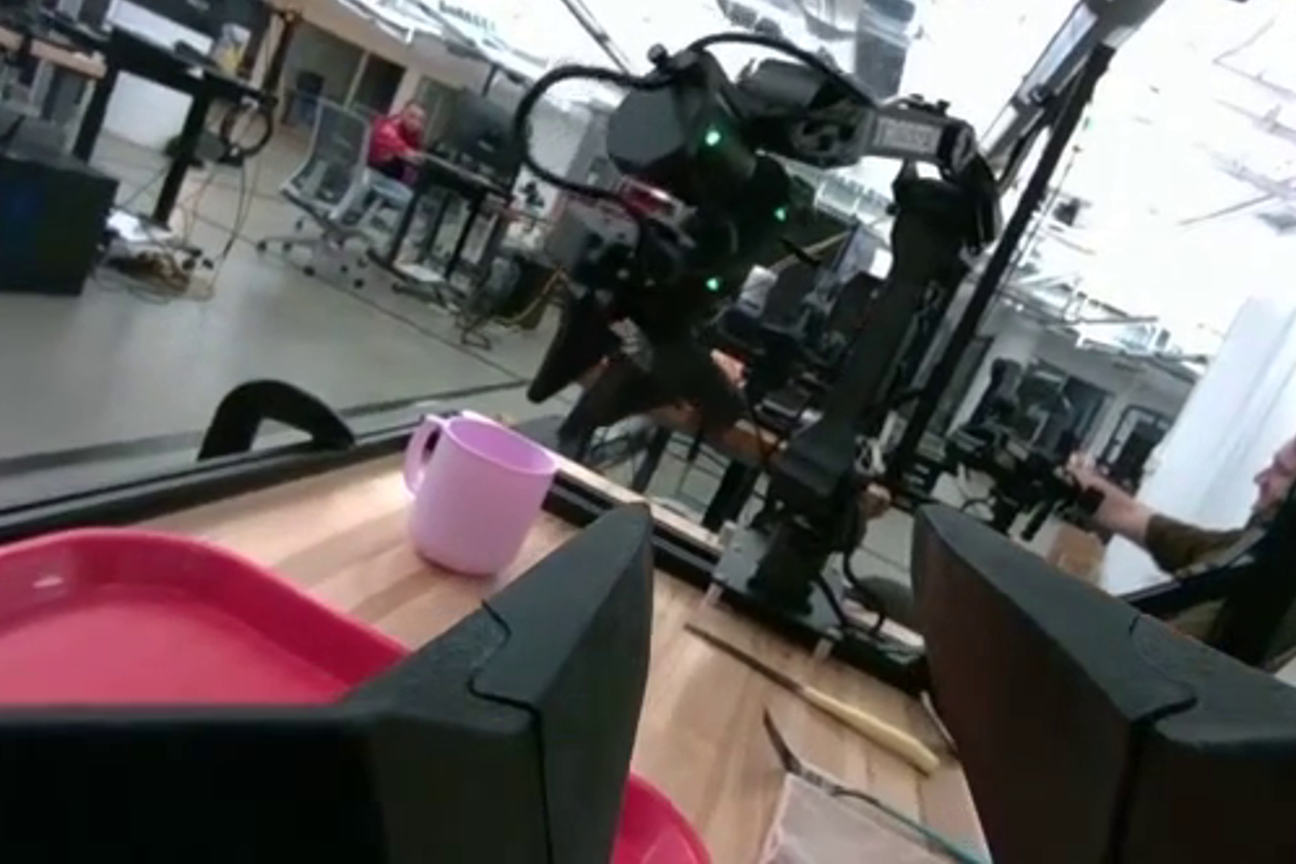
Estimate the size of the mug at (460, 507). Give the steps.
True span ≈ 11.0 cm
Opposite edges: (438, 562), (495, 425)
Span in pixels = √((495 − 438)² + (562 − 425)²) = 148 px
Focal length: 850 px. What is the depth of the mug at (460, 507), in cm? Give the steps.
Depth = focal length × true span ÷ span in pixels = 850 × 11.0 ÷ 148 = 63.2 cm
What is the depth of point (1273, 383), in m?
4.078
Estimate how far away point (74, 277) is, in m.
3.186
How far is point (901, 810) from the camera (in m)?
0.546
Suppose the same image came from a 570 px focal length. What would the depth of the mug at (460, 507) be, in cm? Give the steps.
Depth = focal length × true span ÷ span in pixels = 570 × 11.0 ÷ 148 = 42.4 cm
